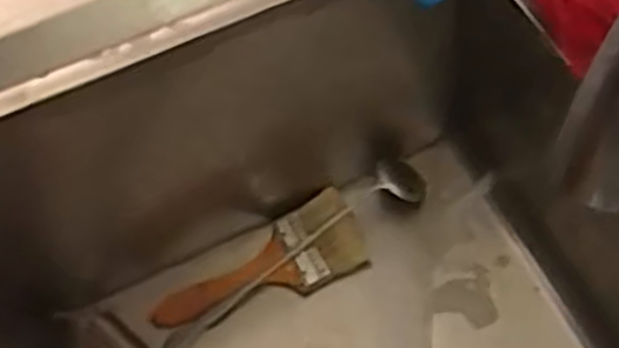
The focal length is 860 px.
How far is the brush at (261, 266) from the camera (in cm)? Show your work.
Edge pixels: (156, 328), (346, 200)
Real size parallel to the image plane ≈ 18.6 cm
Size in pixels = √((346 - 156)² + (328 - 200)²) = 229 px
Depth = focal length × real size / size in pixels = 860 × 18.6 / 229 = 69.9 cm
